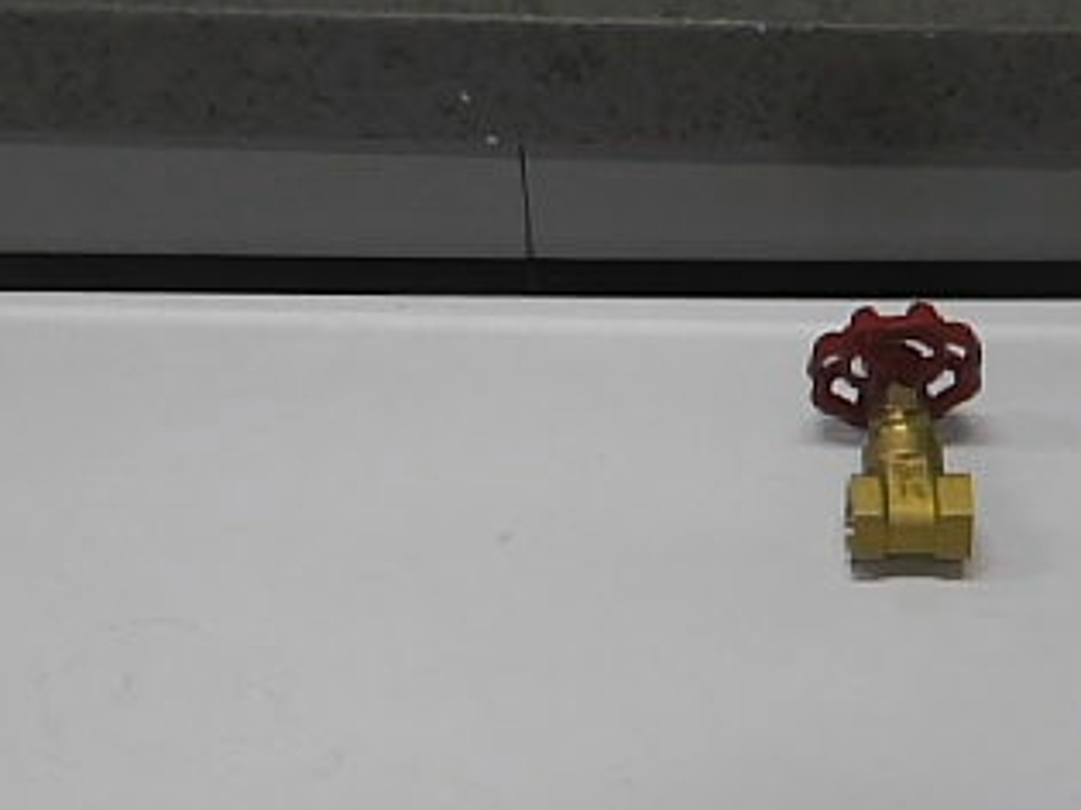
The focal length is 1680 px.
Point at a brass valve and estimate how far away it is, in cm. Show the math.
Location: (887, 375)
Edges: (895, 317), (895, 561)
Size in the image = 561 − 317 = 244 px
Physical size ≈ 7.3 cm
Depth = focal length × physical size / size in the image = 1680 × 7.3 / 244 = 50.3 cm
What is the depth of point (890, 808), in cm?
41.8
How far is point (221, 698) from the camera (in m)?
0.437
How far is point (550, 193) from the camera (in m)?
0.538
